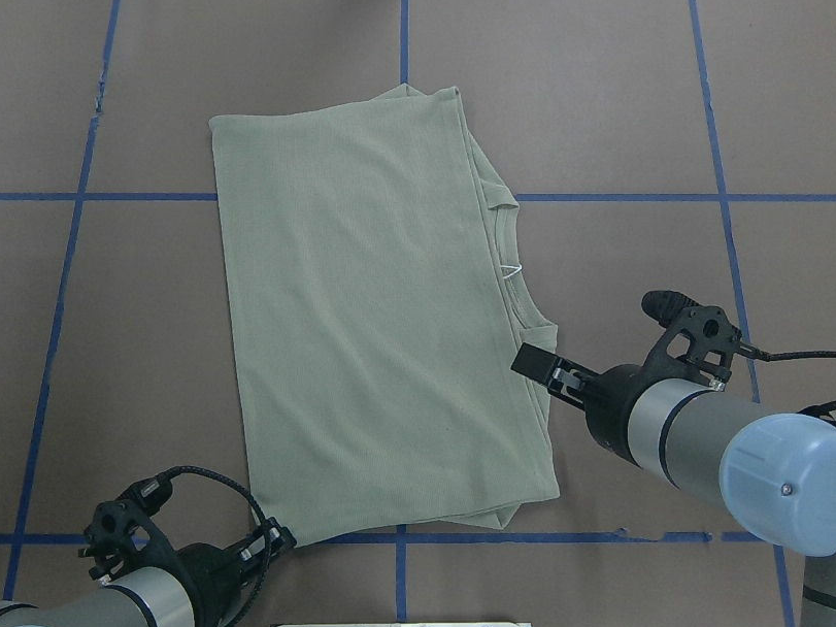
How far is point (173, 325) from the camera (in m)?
0.835
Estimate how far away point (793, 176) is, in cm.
91.3
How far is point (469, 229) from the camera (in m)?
0.876
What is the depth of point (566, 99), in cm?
95.0
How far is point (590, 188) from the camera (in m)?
0.903
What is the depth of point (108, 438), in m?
0.791
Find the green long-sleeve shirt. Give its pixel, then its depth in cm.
(381, 316), 83.2 cm
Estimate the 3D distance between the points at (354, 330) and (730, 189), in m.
0.502
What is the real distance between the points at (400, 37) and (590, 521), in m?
0.661
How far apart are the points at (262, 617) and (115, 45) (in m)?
0.746
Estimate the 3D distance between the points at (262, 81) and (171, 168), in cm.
16.8
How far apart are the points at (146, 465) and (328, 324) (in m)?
0.248
